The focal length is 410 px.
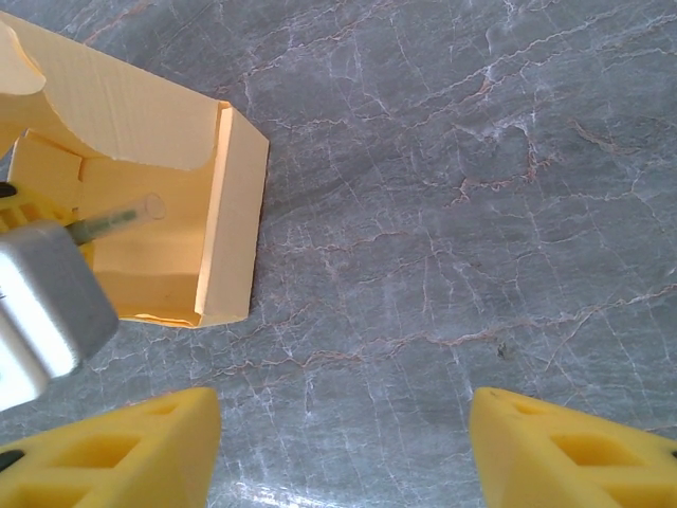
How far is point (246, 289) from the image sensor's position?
220mm

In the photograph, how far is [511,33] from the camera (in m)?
0.199

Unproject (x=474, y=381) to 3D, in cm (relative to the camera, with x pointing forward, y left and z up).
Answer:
(18.2, -5.8, -5.8)

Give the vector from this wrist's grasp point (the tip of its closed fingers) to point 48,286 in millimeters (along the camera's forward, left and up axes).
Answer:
(15, 78, 26)

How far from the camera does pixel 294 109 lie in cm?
23.5

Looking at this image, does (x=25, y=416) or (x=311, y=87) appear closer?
(x=311, y=87)

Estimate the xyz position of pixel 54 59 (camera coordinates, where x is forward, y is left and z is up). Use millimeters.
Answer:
(130, 91, 60)

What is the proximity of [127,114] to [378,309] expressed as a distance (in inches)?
5.31

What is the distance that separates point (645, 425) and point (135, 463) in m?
0.181

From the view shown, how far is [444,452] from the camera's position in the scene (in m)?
0.182

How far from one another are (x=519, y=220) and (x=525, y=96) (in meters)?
0.059

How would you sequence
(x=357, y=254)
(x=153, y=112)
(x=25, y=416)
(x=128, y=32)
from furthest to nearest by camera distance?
(x=128, y=32), (x=25, y=416), (x=357, y=254), (x=153, y=112)

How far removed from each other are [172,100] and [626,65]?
0.196 meters

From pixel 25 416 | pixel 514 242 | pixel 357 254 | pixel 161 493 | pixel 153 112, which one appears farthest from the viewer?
pixel 25 416

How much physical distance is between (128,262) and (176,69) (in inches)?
5.14

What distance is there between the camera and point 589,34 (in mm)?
186

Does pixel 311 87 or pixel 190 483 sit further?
pixel 311 87

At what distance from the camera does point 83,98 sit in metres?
0.138

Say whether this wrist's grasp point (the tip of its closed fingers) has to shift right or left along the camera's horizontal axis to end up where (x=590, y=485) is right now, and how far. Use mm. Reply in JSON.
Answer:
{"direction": "right", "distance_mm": 33}

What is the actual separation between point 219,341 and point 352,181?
11.5cm

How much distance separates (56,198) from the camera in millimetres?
266

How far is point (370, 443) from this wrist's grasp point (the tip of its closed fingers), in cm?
11.5

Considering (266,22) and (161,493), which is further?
(266,22)

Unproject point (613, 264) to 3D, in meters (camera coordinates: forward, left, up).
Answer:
(0.170, -0.112, -0.006)

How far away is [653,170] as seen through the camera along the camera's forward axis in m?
0.170

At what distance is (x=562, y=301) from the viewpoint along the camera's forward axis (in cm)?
17.5

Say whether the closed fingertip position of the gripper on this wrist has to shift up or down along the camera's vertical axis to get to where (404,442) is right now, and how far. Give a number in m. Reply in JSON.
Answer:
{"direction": "down", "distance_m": 0.053}
